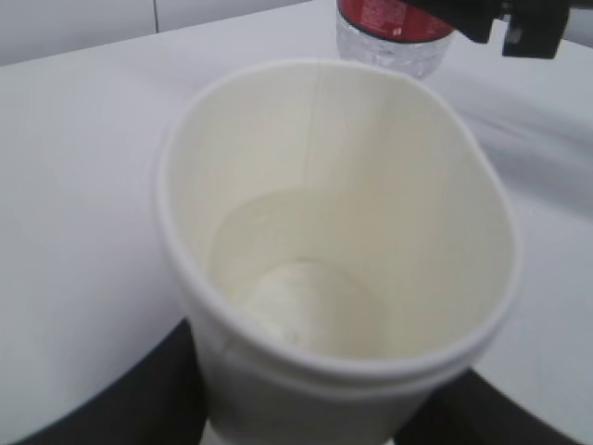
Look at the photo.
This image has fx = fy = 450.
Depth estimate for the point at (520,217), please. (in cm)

24.7 cm

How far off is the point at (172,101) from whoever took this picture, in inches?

12.3 in

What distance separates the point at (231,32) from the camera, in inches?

17.3 in

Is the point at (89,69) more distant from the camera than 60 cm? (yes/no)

no

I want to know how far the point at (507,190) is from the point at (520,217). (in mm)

25 mm

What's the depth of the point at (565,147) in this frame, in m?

0.321 m

